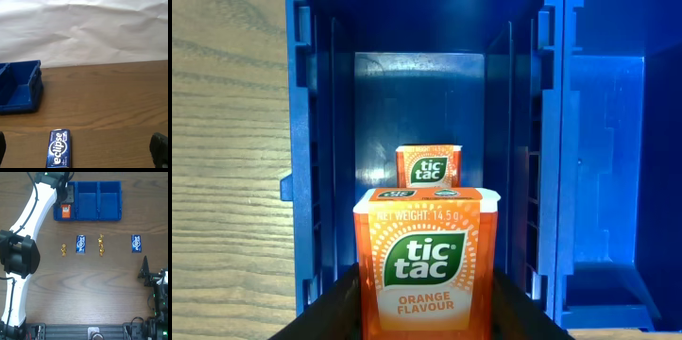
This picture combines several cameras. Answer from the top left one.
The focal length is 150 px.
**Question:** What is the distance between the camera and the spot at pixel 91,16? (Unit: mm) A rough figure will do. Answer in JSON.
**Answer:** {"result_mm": 531}

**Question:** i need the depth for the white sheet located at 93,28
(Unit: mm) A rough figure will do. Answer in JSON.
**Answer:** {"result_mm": 551}

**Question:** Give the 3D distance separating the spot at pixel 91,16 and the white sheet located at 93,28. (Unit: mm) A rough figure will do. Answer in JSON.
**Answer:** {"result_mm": 38}

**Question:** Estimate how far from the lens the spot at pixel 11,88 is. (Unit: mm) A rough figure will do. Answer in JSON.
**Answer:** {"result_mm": 444}

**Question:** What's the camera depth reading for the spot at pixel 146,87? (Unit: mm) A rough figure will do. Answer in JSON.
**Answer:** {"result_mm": 468}

